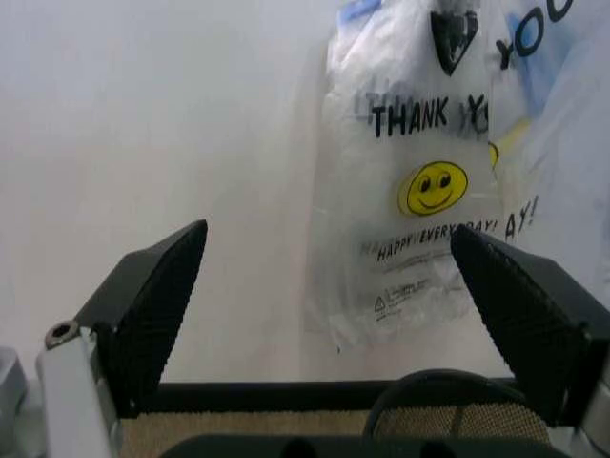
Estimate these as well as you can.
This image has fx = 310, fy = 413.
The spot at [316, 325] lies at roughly 441 millimetres from the camera.
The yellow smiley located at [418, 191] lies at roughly 453 millimetres from the camera.
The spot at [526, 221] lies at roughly 546 millimetres from the camera.
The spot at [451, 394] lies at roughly 633 millimetres from the camera.
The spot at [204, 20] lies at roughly 401 millimetres from the camera.
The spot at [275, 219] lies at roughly 491 millimetres from the camera.
